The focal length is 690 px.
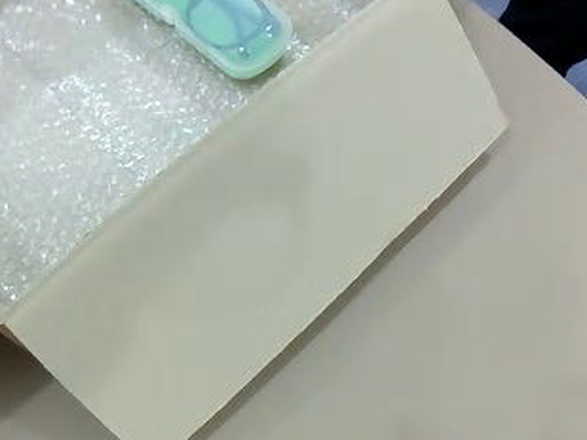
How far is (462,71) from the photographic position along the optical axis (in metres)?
0.450

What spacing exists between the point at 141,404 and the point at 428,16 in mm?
300

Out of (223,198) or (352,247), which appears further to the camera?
(352,247)

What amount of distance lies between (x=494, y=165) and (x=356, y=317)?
6.23 inches

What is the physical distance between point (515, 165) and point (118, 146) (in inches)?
11.30

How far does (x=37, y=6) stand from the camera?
500mm

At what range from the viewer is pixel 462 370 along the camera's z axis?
0.434 m

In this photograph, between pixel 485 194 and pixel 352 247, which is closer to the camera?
pixel 352 247

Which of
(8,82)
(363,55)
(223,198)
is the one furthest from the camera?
(8,82)

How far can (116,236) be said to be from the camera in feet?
1.144

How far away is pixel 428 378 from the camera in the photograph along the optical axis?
430 millimetres

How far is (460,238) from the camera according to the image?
1.535 ft

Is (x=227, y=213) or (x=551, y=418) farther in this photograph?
(x=551, y=418)

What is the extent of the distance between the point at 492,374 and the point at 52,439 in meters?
0.289

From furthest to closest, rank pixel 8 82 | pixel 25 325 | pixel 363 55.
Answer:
1. pixel 8 82
2. pixel 363 55
3. pixel 25 325

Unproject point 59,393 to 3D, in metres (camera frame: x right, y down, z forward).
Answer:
(-0.149, 0.108, 0.408)

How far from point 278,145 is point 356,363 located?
14.8cm

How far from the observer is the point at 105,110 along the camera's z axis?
0.471 meters

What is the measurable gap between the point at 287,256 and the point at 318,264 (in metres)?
0.021

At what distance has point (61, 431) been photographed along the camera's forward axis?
1.310ft

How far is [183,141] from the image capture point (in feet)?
1.528

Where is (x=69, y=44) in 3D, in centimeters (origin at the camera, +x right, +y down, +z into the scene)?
(-16.8, -13.5, 49.0)

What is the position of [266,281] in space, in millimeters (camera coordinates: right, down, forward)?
(-15, 35, 395)
